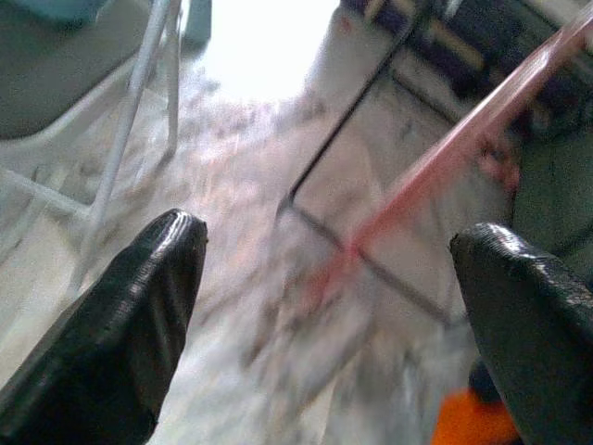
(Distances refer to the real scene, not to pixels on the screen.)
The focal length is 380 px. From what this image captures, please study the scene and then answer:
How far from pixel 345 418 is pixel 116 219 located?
637mm

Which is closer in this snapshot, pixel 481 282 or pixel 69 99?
pixel 481 282

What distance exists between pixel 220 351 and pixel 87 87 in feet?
1.73

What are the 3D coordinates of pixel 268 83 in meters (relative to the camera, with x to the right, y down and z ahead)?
(-0.084, -0.423, 1.168)

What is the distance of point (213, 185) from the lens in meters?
0.92

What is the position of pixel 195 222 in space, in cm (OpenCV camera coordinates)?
(-2.5, 0.1, 9.5)

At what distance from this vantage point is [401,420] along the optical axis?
0.83 metres

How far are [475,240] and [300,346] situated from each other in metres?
0.78

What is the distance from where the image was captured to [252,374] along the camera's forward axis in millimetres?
755

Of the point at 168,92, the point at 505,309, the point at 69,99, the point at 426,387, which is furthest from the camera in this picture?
the point at 426,387

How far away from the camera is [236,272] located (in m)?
0.84

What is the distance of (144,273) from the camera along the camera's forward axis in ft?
0.22

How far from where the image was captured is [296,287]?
2.880 feet

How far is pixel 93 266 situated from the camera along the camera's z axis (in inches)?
29.04

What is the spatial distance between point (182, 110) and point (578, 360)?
1.04m

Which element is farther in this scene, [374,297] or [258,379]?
[374,297]

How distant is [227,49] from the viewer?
117.1 cm

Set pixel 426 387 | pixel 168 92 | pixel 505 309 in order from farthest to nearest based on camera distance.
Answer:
1. pixel 426 387
2. pixel 168 92
3. pixel 505 309

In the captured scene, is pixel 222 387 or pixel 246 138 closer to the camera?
pixel 222 387

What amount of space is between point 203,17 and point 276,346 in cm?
91.0

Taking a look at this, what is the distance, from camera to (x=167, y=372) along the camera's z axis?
0.08 metres

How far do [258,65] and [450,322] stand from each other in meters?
0.94

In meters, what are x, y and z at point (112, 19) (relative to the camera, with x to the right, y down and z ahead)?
(-0.256, -0.281, 0.527)
